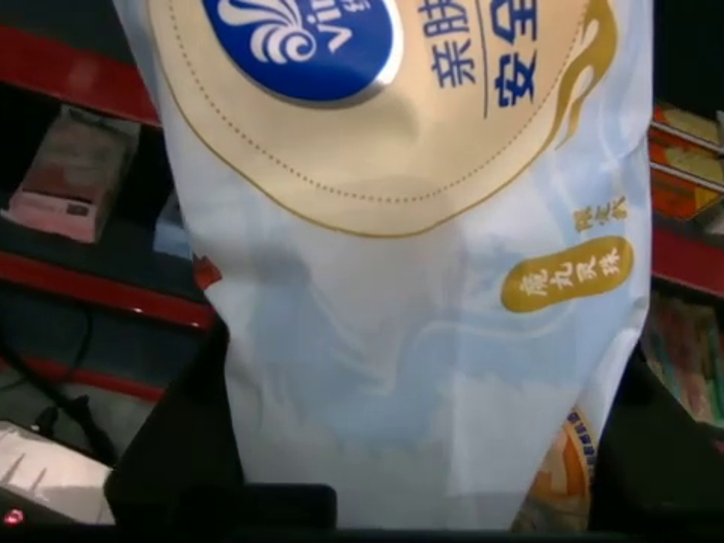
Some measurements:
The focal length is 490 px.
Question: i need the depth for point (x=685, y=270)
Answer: 415 mm.

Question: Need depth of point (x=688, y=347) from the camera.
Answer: 852 mm.

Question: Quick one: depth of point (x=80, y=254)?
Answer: 705 mm.

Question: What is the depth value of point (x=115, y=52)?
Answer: 342 mm.

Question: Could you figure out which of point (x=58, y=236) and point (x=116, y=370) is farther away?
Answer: Point (x=116, y=370).

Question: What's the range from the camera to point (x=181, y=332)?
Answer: 1061 mm.

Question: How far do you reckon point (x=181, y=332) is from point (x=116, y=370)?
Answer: 147 mm.

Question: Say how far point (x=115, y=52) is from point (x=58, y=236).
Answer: 464 mm.

